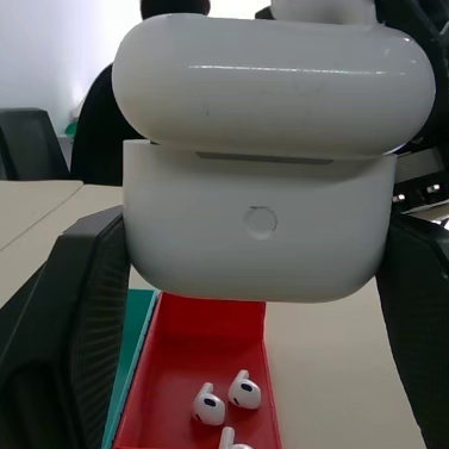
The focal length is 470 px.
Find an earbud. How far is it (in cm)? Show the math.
Location: (207, 405)
Edges: (193, 404), (224, 404)
Apparent size = 224 - 193 = 31 px
Physical size ≈ 1.6 cm
Distance = focal length × physical size / apparent size = 470 × 1.6 / 31 = 24.3 cm
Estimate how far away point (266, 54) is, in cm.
7.2
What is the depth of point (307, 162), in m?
0.082
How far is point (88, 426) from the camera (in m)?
0.068
